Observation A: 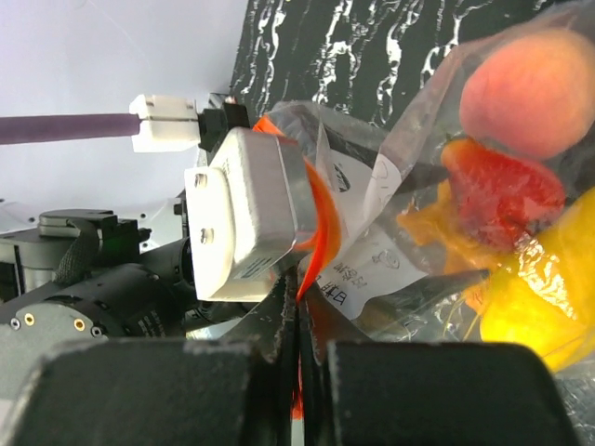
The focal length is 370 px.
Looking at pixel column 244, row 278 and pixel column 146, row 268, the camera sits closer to pixel column 244, row 278.
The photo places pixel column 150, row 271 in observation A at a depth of 20.4 cm.
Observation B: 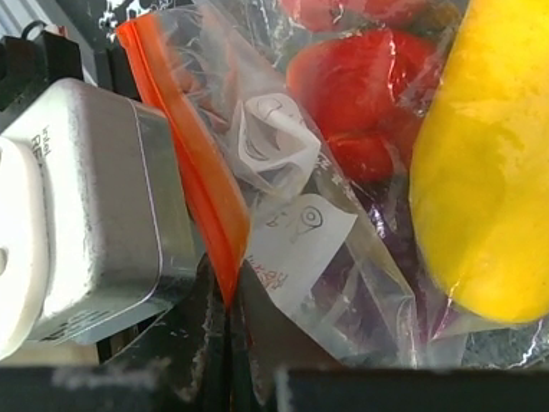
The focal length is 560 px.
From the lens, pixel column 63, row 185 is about 9.3 cm away.
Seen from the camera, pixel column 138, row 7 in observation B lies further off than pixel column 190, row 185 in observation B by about 27.9 cm.
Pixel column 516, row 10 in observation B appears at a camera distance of 16.7 cm.
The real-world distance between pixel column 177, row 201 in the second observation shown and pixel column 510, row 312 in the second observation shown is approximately 13.1 cm.
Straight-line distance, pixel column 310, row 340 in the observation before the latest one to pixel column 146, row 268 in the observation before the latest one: 15.7 cm.
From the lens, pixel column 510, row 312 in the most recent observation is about 18.8 cm away.
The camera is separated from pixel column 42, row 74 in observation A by 53.3 cm.
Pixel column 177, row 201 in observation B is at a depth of 10.3 cm.
